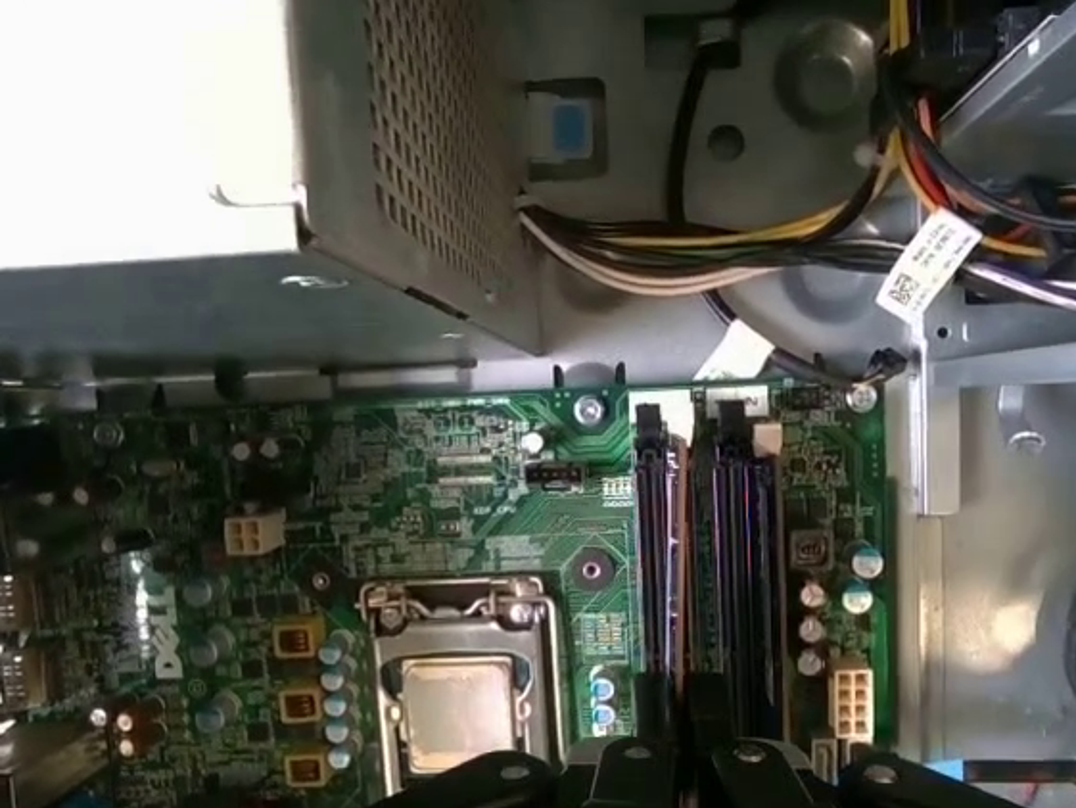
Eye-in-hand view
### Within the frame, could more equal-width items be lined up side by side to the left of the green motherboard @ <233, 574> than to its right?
No.

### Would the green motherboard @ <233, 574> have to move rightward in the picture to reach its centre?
Yes.

